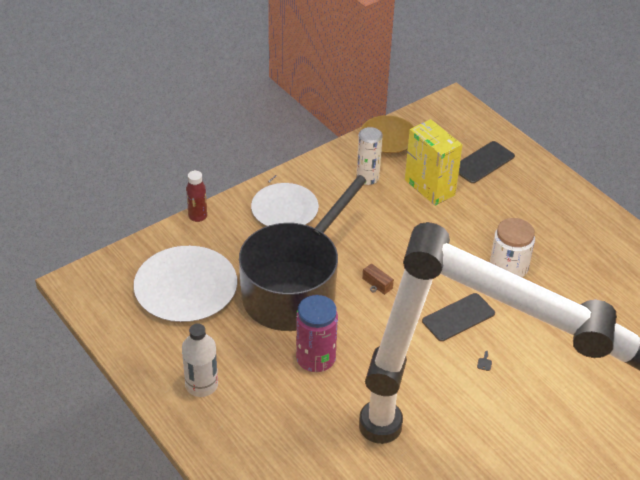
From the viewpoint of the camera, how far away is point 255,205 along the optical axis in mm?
2548

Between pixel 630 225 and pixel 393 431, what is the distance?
81.1cm

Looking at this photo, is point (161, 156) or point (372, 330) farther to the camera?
point (161, 156)

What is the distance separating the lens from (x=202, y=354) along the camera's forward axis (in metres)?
2.11

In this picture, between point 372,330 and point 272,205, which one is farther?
point 272,205

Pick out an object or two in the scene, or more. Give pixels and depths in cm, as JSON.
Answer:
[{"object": "jar", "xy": [316, 333], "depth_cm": 214.7}, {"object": "plate", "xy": [284, 204], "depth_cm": 256.6}]

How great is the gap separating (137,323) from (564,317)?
0.93 metres

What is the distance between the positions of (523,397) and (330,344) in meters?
0.39

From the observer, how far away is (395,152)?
2.67m

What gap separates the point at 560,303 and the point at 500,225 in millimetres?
624

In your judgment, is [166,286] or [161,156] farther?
[161,156]

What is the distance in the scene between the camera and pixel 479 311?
2.35 metres

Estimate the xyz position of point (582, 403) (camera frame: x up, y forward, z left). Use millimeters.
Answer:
(-314, 2197, -504)

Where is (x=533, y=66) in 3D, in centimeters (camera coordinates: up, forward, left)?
(68.5, 451.9, -84.3)

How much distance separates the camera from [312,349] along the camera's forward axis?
7.156 ft

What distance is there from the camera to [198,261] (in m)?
2.43

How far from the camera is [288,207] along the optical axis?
2560 millimetres

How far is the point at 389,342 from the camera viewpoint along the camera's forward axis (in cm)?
194.0
